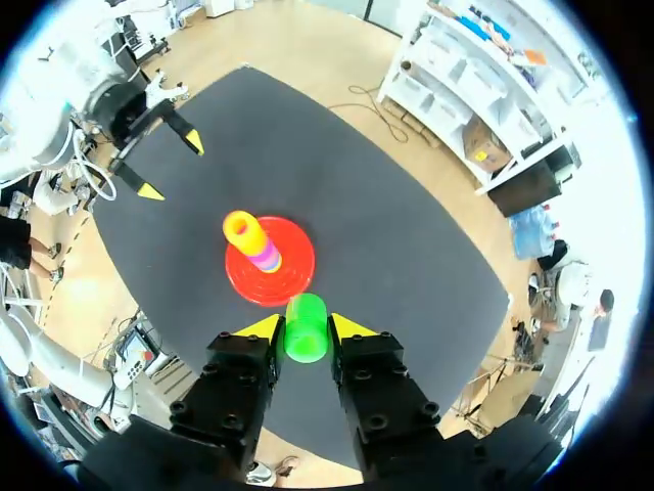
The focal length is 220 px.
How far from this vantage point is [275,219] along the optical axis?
409 mm

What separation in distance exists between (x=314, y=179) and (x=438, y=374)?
0.569m

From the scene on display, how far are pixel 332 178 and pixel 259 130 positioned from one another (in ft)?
0.714

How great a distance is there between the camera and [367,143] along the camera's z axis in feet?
1.594

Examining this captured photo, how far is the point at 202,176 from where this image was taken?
43.2 centimetres

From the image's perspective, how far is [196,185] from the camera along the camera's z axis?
0.427 metres

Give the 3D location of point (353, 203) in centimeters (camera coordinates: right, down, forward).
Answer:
(8.2, -7.7, 45.3)

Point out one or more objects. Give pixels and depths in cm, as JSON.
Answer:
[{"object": "green cylinder", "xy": [305, 327], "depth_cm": 9.6}]

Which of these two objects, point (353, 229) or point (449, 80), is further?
point (449, 80)

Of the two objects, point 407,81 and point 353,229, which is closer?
point 353,229

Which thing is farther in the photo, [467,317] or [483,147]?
[483,147]

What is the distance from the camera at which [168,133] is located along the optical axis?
445mm

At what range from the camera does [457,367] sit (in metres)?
0.405

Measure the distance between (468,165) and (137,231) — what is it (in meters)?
1.816

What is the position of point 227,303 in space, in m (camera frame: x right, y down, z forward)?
(-0.171, 0.127, 0.389)

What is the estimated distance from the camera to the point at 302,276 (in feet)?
1.288

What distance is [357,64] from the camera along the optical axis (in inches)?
58.29

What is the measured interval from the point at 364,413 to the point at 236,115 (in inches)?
23.79
